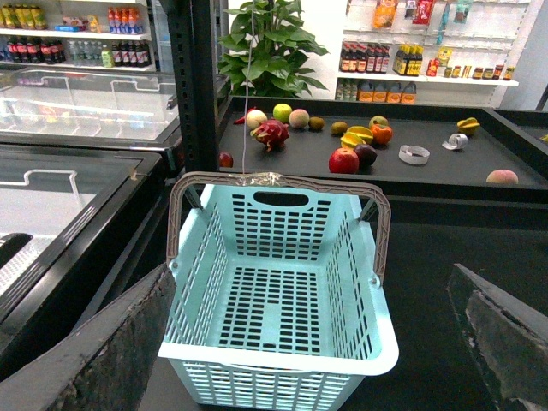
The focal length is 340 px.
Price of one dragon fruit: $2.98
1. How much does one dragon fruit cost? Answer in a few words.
$2.98
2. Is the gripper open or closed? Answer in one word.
Open
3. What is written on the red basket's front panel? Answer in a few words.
The basket is pale blue, not red, and no writing is visible.
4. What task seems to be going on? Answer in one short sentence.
The robot seems to be picking items from the counter to put in the basket.
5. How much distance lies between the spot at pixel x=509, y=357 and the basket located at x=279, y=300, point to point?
About 60.8 cm.
